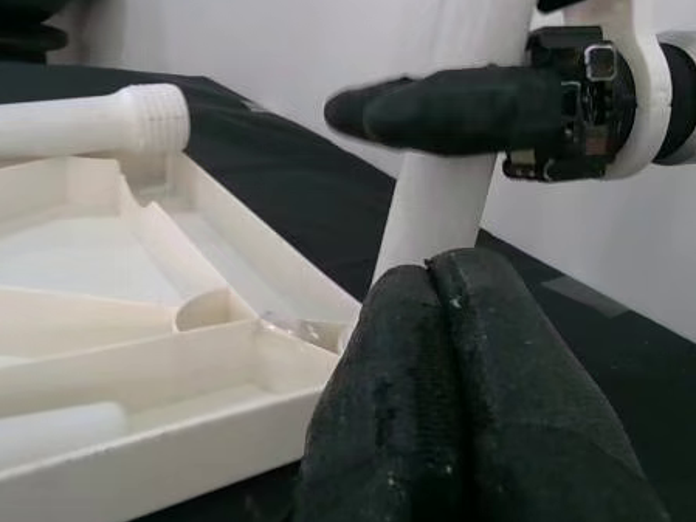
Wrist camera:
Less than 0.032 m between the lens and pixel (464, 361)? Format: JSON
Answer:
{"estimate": false}
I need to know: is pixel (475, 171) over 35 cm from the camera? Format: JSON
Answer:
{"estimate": false}
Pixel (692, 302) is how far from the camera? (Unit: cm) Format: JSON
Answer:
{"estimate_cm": 43.5}
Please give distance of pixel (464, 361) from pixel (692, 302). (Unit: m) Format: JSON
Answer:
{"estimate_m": 0.436}
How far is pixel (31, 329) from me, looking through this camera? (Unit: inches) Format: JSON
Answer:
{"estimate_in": 11.4}
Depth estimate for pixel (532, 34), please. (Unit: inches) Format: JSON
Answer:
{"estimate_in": 9.5}
